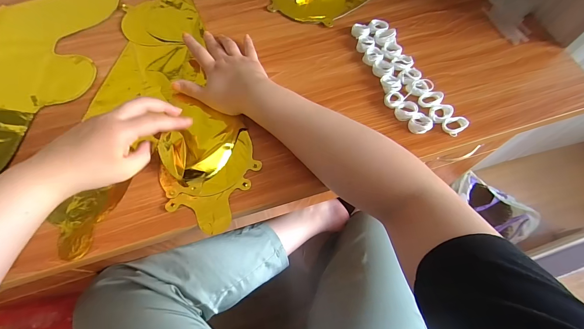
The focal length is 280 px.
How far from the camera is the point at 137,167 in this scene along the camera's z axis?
0.343 m

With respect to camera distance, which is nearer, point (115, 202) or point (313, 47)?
point (115, 202)

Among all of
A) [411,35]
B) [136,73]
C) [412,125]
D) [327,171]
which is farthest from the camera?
[411,35]

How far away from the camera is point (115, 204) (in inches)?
14.03

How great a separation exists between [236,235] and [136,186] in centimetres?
22.7

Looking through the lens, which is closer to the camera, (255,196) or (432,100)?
(255,196)

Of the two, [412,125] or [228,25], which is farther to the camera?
[228,25]

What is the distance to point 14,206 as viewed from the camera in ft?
0.842

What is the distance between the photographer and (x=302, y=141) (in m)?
0.358

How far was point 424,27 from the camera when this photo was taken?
48.7 centimetres

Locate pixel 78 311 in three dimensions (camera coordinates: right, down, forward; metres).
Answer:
(-0.327, 0.226, 0.435)

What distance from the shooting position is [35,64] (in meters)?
0.437

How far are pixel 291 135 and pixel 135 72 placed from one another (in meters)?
0.275

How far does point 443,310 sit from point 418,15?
473 millimetres

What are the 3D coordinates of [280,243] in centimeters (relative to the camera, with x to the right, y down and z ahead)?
(-2.3, 16.1, 57.5)

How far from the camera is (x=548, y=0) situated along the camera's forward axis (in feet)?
1.465

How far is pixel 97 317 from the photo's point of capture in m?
0.432

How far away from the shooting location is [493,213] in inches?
38.77

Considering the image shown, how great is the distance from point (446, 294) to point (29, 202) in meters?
0.380

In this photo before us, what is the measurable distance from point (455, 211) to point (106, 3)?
0.627m

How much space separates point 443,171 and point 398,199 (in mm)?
481

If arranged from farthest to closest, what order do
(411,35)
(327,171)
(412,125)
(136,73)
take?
(411,35) → (136,73) → (412,125) → (327,171)

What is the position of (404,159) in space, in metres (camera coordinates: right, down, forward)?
(0.117, -0.005, 0.295)
